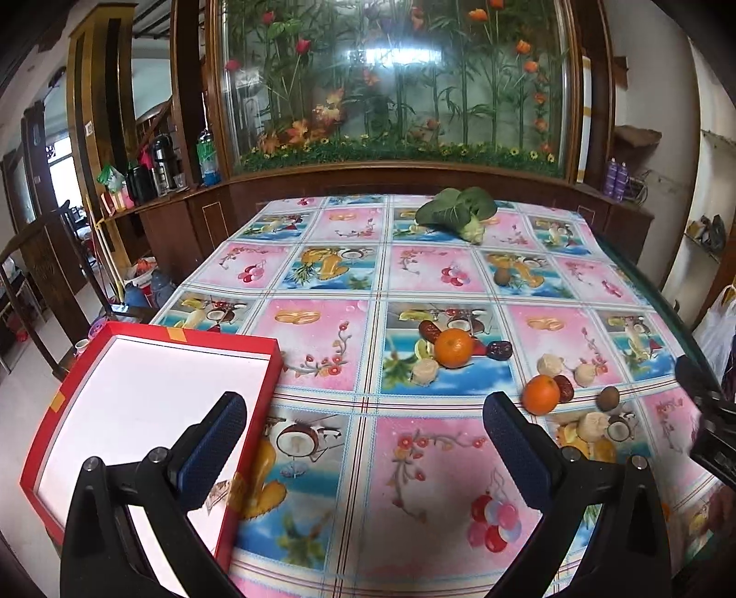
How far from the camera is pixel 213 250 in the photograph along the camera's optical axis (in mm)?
1341

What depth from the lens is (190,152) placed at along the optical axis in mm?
1097

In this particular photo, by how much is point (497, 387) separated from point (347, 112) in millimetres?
1270

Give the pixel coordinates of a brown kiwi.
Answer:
[608, 397]

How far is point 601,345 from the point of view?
0.791 ft

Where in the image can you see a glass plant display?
(396,92)

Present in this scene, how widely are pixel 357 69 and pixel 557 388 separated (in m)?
1.344

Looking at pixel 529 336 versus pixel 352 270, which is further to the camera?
pixel 352 270

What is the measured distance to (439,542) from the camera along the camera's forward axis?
0.418 ft

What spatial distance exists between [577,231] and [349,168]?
963mm

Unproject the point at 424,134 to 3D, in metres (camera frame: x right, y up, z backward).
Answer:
(0.271, 0.803, -1.091)

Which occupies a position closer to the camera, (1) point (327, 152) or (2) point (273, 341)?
(2) point (273, 341)

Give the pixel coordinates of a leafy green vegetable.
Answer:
[458,213]

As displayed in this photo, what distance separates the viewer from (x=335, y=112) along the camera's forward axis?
3.374ft

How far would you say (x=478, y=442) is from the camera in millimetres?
182

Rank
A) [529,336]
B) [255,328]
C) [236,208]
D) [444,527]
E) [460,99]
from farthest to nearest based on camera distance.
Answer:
[236,208] → [460,99] → [255,328] → [529,336] → [444,527]

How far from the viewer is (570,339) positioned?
0.827 ft

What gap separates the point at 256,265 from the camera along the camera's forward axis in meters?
0.402

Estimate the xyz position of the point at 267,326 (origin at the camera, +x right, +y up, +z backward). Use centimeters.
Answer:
(-10.6, -1.7, -29.6)

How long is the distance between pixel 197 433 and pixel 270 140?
1.419 metres

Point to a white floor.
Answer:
(169,391)
